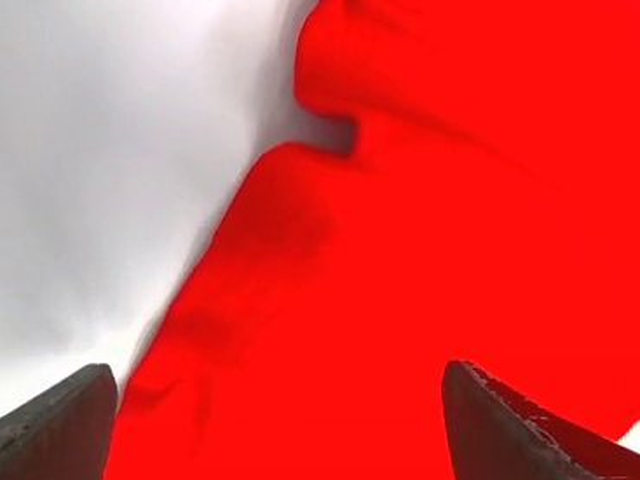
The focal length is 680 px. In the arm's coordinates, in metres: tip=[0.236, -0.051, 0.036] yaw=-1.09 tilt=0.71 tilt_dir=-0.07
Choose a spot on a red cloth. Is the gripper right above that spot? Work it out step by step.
Red cloth: at (417, 311)
Going straight down, the gripper lands at: (226, 335)
Gap right in the image ≈ 0.057 m
Gap up in the image ≈ -0.001 m
Image right, in the arm's axes = (cos(yaw), sin(yaw)) = (cos(-1.09), sin(-1.09)) = (0.462, -0.887)
Image up, in the arm's axes = (-sin(yaw), cos(yaw)) = (0.887, 0.462)
Move = gap right * image right + gap up * image up = 0.057 * (0.462, -0.887) + (-0.001) * (0.887, 0.462) = (0.025, -0.051) m
Target = tip + move = (0.236, -0.051) + (0.025, -0.051) = (0.261, -0.102) m
Length of the move = sqrt(0.025^2 + (-0.051)^2) = 0.057 m
Lined up (within 0.02 m)? 0.057 >= 0.02, so no
